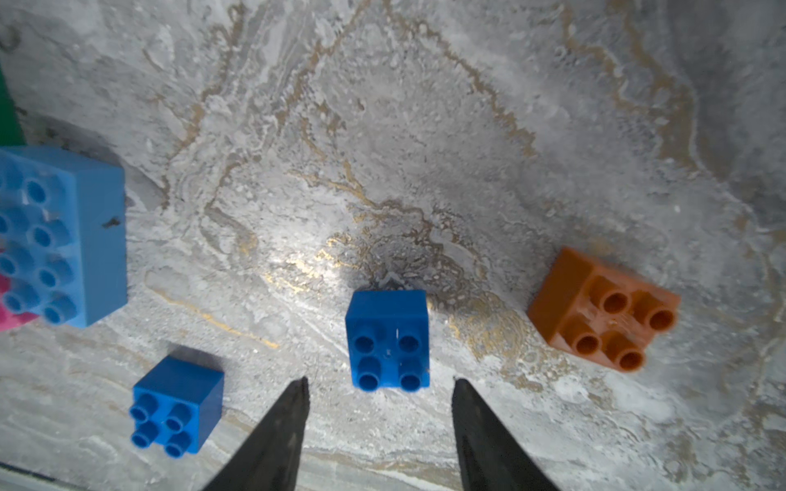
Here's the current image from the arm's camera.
[request] Would you say the blue brick at (x=387, y=340) is wider than 50 mm?
[reply] no
[request] How far off is the light-blue brick at (x=59, y=235) from whoever took this picture, in millimetres? A rough figure will do.
[reply] 103 mm
[request] How far apart, point to point, are the light-blue brick at (x=59, y=235) and the blue brick at (x=387, y=340), in millimetres? A rough figure will do.
[reply] 128 mm
